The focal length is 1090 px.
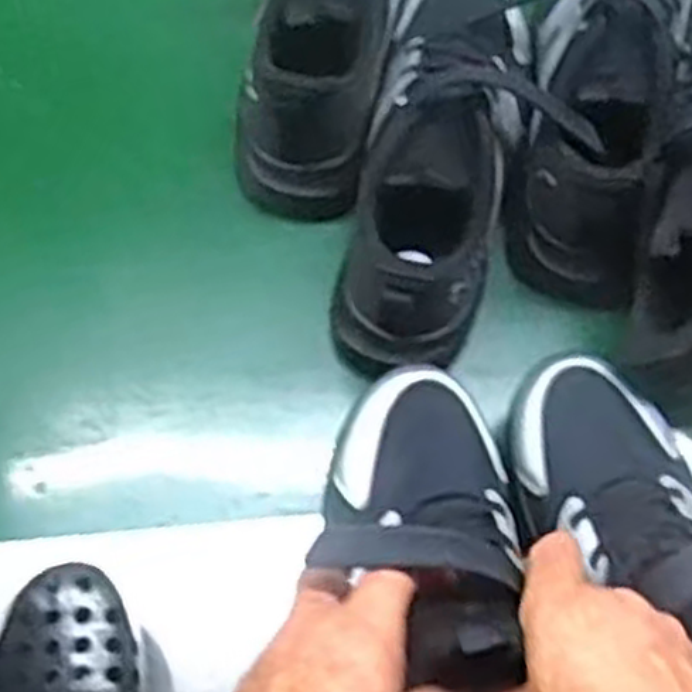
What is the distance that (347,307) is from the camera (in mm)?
618

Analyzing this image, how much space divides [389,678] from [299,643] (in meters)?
0.038

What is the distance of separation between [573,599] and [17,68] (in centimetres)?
48.2

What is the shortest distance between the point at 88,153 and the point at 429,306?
24.9 cm

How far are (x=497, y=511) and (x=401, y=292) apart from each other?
4.63 inches

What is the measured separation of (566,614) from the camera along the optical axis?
1.399 ft

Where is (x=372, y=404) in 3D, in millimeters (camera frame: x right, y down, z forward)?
(14, 31, 573)

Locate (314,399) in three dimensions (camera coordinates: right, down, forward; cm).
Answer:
(-1.8, 3.2, 63.9)

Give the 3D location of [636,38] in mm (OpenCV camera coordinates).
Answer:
(159, -168, 606)

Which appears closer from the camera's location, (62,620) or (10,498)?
(62,620)

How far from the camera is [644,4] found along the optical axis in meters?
0.601

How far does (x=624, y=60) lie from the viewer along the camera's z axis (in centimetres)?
60.9

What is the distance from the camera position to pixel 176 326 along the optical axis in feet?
2.131

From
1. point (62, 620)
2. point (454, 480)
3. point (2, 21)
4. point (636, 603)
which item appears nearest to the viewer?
point (636, 603)

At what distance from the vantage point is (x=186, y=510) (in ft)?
2.040

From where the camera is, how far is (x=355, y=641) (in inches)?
16.36

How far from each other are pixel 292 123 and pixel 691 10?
0.232 meters

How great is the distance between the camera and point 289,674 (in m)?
0.418

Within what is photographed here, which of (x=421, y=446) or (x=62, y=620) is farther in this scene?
(x=421, y=446)

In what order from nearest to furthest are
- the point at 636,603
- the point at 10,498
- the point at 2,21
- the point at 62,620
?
the point at 636,603 < the point at 62,620 < the point at 10,498 < the point at 2,21

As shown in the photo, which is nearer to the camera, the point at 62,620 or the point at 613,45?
the point at 62,620

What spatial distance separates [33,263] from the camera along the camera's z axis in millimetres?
653

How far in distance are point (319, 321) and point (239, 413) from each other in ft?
0.239
